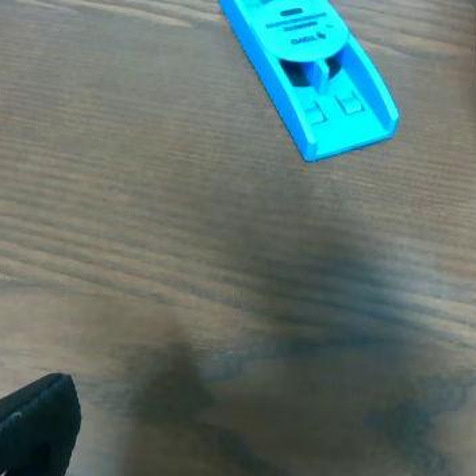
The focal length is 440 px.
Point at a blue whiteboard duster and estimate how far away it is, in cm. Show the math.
Pixel: (322, 81)
Edges: (267, 89), (356, 40)
Apparent size = √((356 − 267)² + (89 − 40)²) = 102 px
Physical size ≈ 5.4 cm
Distance = focal length × physical size / apparent size = 440 × 5.4 / 102 = 23.3 cm
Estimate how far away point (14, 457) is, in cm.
7.6
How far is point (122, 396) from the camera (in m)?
0.167
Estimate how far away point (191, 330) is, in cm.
18.1
